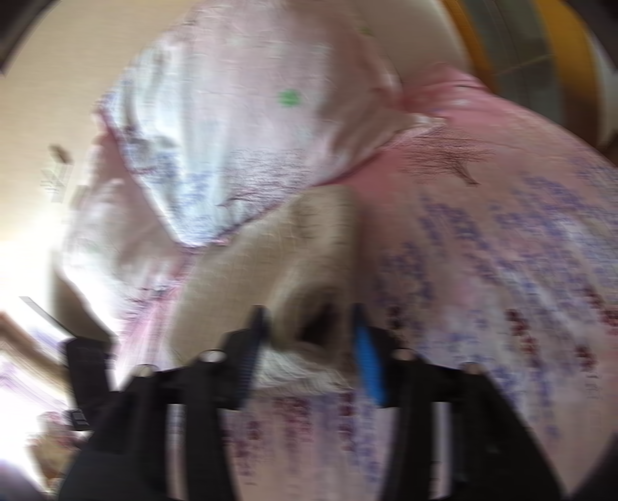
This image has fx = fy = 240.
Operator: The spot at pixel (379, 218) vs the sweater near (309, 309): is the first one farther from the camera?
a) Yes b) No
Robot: a
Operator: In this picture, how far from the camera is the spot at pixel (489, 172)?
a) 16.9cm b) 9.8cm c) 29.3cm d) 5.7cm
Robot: a
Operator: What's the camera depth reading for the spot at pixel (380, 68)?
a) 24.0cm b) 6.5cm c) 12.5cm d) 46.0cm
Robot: a
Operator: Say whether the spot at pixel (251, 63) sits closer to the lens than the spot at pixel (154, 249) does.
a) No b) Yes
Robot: b
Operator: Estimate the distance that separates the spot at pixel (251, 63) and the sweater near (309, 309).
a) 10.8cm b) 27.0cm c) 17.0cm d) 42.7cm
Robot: b
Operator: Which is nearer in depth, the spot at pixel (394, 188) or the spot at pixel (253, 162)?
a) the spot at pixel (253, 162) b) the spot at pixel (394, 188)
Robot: b
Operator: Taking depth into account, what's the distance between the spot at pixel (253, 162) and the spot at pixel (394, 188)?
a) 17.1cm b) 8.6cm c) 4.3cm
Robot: a
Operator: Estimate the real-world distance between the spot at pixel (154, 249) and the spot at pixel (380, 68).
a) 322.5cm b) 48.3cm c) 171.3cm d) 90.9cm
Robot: b
